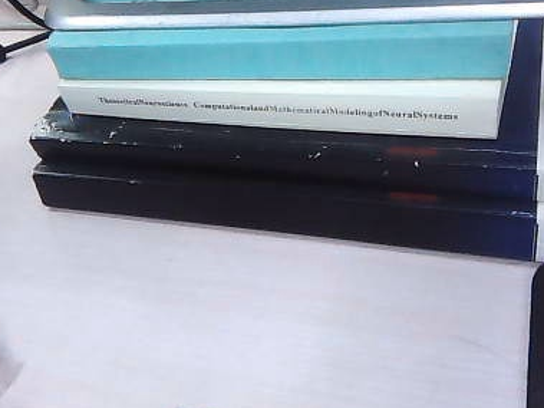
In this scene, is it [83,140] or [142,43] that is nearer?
[142,43]

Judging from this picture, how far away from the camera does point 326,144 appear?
0.334 meters

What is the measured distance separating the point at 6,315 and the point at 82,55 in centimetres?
14.9

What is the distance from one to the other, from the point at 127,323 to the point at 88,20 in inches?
6.74

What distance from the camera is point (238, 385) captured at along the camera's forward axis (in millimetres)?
298

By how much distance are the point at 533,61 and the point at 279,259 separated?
17.3cm

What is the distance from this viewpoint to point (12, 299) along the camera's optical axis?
362mm

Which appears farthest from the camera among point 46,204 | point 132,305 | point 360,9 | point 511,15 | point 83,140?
point 46,204

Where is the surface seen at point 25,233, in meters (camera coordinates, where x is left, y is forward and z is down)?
(0.151, 0.400, 0.018)

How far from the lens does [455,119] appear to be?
0.311m

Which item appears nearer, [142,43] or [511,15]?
[511,15]

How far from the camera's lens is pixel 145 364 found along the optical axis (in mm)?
315

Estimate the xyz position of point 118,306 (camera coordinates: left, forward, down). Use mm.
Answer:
(80, 344, 54)

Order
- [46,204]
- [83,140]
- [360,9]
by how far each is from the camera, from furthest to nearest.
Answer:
[46,204] → [83,140] → [360,9]

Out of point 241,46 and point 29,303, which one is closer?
point 241,46

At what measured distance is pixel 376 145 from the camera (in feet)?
1.065

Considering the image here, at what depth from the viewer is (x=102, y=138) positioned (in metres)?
0.375

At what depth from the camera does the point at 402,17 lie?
1.019 ft

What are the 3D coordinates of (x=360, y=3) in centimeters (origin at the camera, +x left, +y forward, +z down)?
(-4.4, 32.1, -9.9)

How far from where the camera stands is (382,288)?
12.68 inches

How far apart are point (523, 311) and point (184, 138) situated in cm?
19.2

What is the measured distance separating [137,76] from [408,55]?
5.98 inches

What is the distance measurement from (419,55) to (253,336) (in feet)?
0.512
